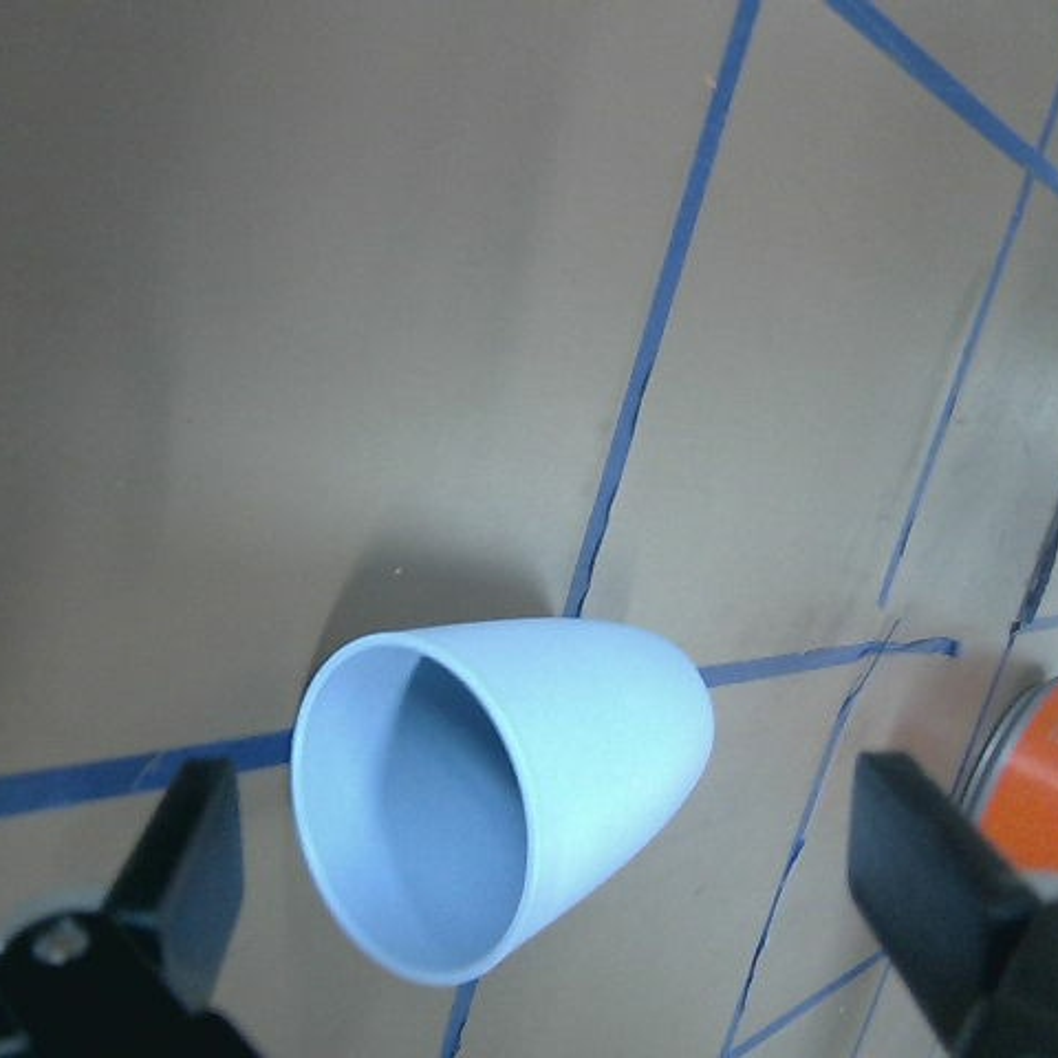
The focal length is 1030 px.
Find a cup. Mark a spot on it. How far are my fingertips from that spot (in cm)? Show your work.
Where the fingertips would meet: at (544, 775), depth ≈ 15.9 cm
Cup: at (488, 765), depth ≈ 30.2 cm
Forward = object depth − fingertip depth = 30.2 − 15.9 = 14.3 cm
Right of the fingertips ≈ -0.6 cm
Down from the fingertips ≈ 3.2 cm
Straight-line distance = √(forward² + right² + down²) = √(14.3² + (-0.6)² + 3.2²) = 14.7 cm
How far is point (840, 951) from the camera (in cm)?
64.0
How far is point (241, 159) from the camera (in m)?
0.207
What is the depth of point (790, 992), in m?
0.598
